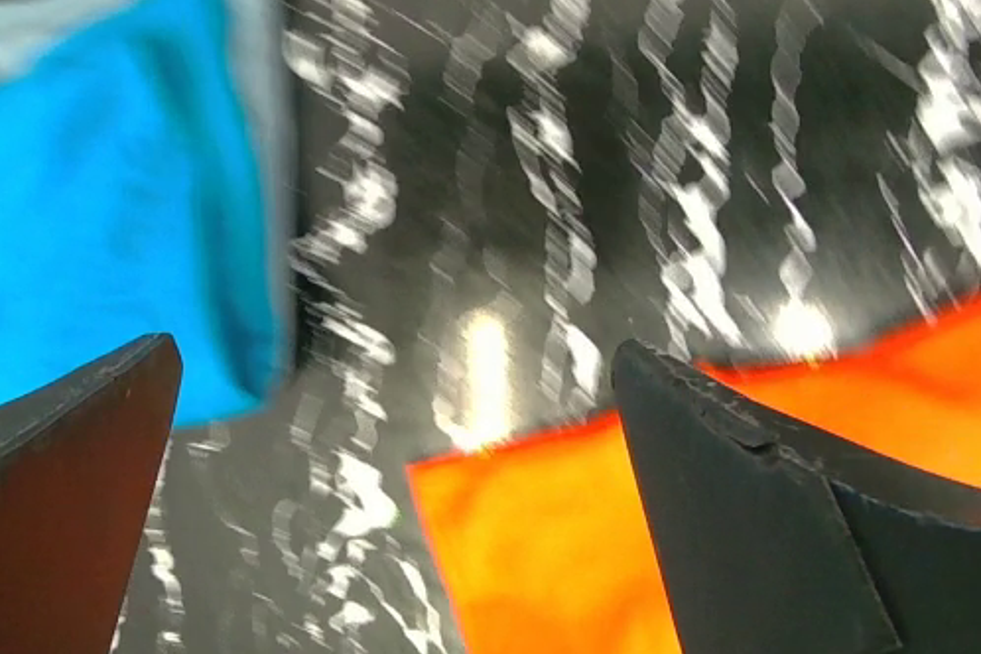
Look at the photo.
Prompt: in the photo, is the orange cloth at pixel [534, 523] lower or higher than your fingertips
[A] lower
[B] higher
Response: [A] lower

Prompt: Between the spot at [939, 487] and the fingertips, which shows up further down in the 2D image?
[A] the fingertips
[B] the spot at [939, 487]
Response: [B] the spot at [939, 487]

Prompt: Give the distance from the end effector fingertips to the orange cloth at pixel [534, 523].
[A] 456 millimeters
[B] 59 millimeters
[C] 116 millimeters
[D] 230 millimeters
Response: [D] 230 millimeters

